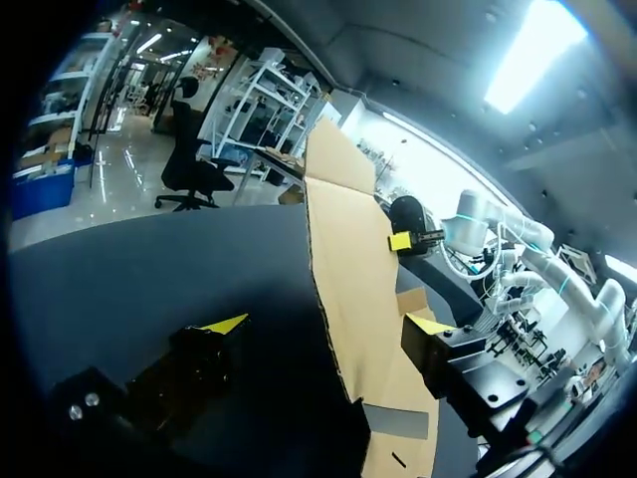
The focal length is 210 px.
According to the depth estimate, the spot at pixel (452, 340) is 0.067 meters from the camera.
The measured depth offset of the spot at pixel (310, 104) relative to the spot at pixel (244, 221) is 2.771 meters.
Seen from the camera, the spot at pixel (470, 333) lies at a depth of 0.069 meters.
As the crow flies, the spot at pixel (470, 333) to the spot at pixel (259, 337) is 0.222 meters.
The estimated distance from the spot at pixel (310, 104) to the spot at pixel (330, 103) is 0.645 meters.
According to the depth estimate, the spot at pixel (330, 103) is 3.596 meters from the camera.
